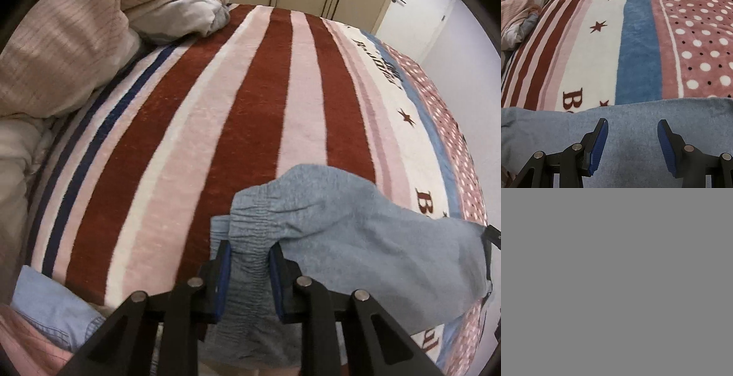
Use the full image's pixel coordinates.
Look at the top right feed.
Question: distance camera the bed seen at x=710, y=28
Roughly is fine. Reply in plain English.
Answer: The bed seen at x=710, y=28 sits 21 cm from the camera.

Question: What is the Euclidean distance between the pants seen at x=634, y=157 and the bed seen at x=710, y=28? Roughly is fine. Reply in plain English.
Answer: The vector from the pants seen at x=634, y=157 to the bed seen at x=710, y=28 has a length of 29 cm.

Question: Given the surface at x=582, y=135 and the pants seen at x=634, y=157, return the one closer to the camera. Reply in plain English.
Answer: Of the surface at x=582, y=135 and the pants seen at x=634, y=157, the one in front from the camera's view is the pants seen at x=634, y=157.

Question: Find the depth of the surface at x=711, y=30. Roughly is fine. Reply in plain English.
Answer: Seen from the camera, the surface at x=711, y=30 lies at a depth of 21 cm.

